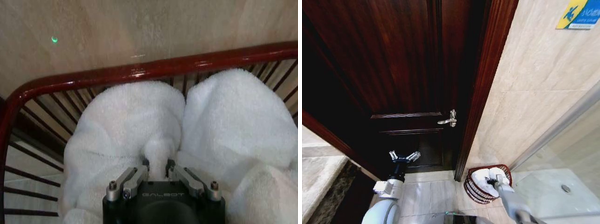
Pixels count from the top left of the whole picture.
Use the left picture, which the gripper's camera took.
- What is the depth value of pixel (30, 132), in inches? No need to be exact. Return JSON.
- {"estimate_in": 12}
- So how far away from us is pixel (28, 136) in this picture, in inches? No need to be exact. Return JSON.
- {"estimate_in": 12}
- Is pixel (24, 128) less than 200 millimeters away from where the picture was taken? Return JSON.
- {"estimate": false}
